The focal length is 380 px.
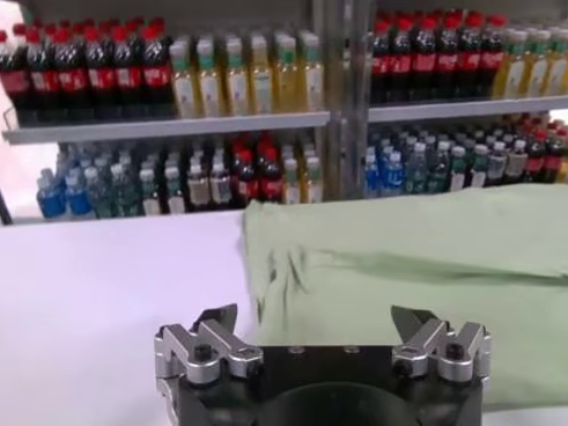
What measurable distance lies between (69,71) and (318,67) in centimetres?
65.0

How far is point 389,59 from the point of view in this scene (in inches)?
42.49

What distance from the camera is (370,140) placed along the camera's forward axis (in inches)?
52.91

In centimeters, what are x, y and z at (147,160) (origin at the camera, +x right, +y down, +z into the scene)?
(-43.8, -16.9, 123.8)

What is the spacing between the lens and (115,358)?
0.882ft

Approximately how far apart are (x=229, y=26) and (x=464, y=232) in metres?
1.15

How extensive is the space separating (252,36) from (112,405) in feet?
3.58

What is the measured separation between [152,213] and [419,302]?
3.330ft

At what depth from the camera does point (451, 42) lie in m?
1.08

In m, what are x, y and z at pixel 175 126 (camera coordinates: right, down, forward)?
(-0.299, -0.237, 1.063)

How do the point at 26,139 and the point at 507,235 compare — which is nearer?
the point at 507,235

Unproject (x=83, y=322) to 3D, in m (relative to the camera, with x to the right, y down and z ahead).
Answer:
(-0.157, 0.086, 0.300)

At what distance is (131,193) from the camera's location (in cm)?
116.0

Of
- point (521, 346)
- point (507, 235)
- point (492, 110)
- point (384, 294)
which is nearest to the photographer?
point (521, 346)

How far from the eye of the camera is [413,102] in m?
1.15

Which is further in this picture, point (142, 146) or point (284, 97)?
point (142, 146)

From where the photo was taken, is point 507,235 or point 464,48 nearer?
point 507,235

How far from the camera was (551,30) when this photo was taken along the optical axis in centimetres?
113.2

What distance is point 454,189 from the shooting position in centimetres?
126.8

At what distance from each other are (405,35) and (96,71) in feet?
2.76

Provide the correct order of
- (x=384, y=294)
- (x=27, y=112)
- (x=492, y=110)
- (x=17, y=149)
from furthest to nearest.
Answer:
(x=17, y=149), (x=492, y=110), (x=27, y=112), (x=384, y=294)

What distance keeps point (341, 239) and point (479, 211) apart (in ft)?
0.55

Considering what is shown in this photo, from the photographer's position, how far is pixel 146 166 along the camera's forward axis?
3.883 feet
